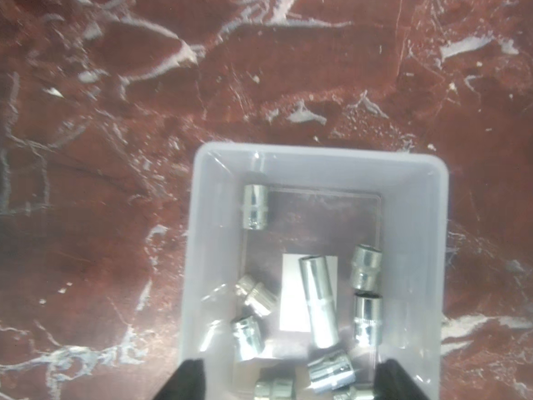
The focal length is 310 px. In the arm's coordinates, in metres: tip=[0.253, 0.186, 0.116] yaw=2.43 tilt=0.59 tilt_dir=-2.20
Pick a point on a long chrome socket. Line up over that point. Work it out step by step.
Long chrome socket: pixel (314, 265)
Where the gripper would land: (297, 306)
Gap right in the image ≈ 0.012 m
Gap up in the image ≈ 0.025 m
Image right, in the arm's axes = (cos(yaw), sin(yaw)) = (cos(2.43), sin(2.43)) = (-0.757, 0.653)
Image up, in the arm's axes = (-sin(yaw), cos(yaw)) = (-0.653, -0.757)
Move = gap right × image right + gap up × image up = 0.012 × (-0.757, 0.653) + 0.025 × (-0.653, -0.757) = (-0.025, -0.011) m
Goal = tip + move = (0.253, 0.186) + (-0.025, -0.011) = (0.228, 0.175) m
Length of the move = √((-0.025)² + (-0.011)²) = 0.027 m
Lined up before the move (within 0.02 m)? 0.027 ≥ 0.02, so no
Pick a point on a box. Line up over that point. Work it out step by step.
Box: pixel (345, 199)
Where the gripper would land: (297, 306)
Gap right in the image ≈ 0.031 m
Gap up in the image ≈ 0.065 m
Image right, in the arm's axes = (cos(yaw), sin(yaw)) = (cos(2.43), sin(2.43)) = (-0.757, 0.653)
Image up, in the arm's axes = (-sin(yaw), cos(yaw)) = (-0.653, -0.757)
Move = gap right × image right + gap up × image up = 0.031 × (-0.757, 0.653) + 0.065 × (-0.653, -0.757) = (-0.066, -0.029) m
Goal = tip + move = (0.253, 0.186) + (-0.066, -0.029) = (0.187, 0.157) m
Length of the move = √((-0.066)² + (-0.029)²) = 0.072 m
Lined up before the move (within 0.02 m)? 0.072 ≥ 0.02, so no
